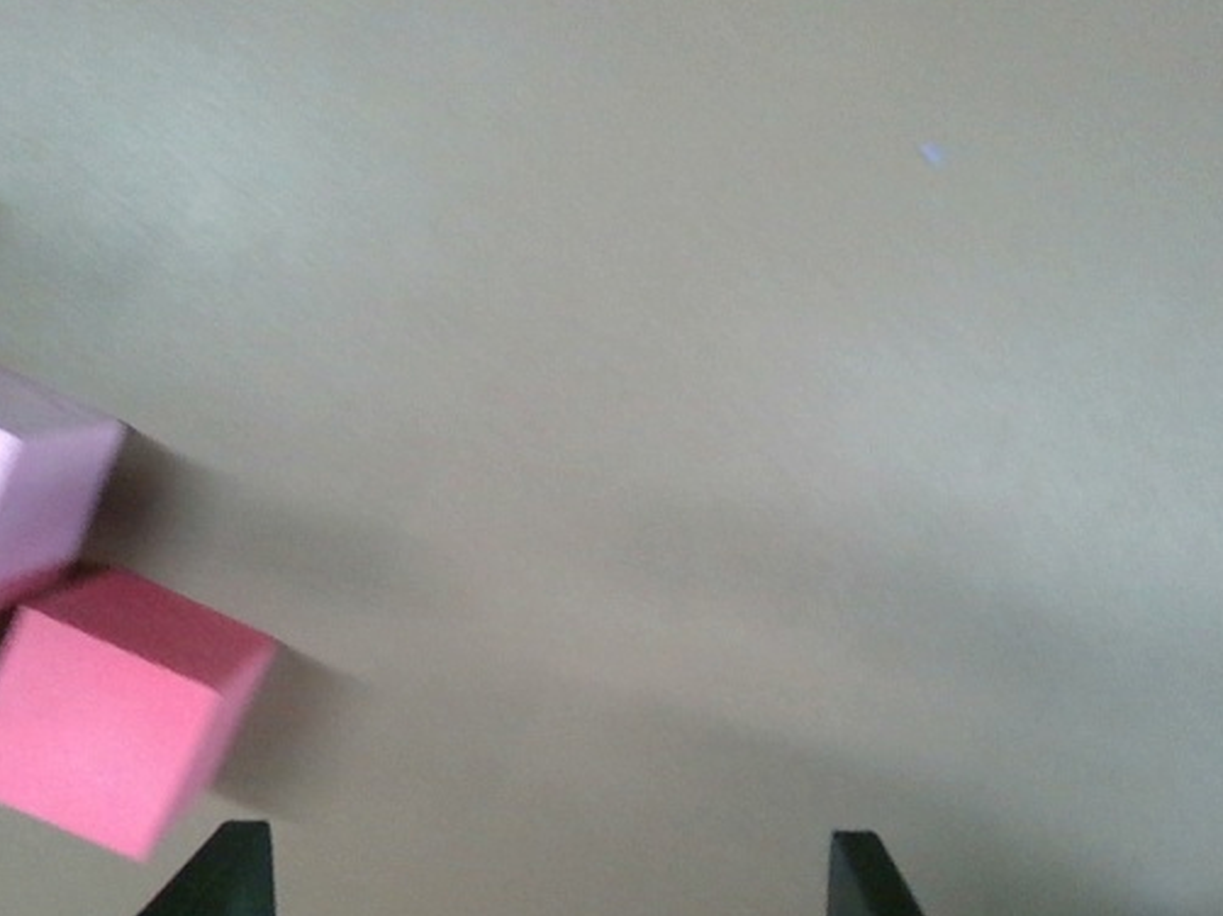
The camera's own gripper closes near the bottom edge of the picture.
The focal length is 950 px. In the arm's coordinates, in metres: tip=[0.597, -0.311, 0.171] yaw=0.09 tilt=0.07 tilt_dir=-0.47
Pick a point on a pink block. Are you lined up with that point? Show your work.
Pink block: pixel (120, 688)
Spot straight below the gripper: (553, 634)
Offset right in the image ~ -0.126 m
Offset up in the image ~ 0.002 m
Image right, in the arm's axes = (cos(yaw), sin(yaw)) = (cos(0.09), sin(0.09)) = (0.996, 0.090)
Image up, in the arm's axes = (-sin(yaw), cos(yaw)) = (-0.090, 0.996)
Move = offset right * image right + offset up * image up = -0.126 * (0.996, 0.090) + 0.002 * (-0.090, 0.996) = (-0.126, -0.009) m
Goal = tip + move = (0.597, -0.311) + (-0.126, -0.009) = (0.471, -0.320) m
Length of the move = sqrt((-0.126)**2 + (-0.009)**2) = 0.126 m
Lined up (within 0.02 m)? 0.126 >= 0.02, so no
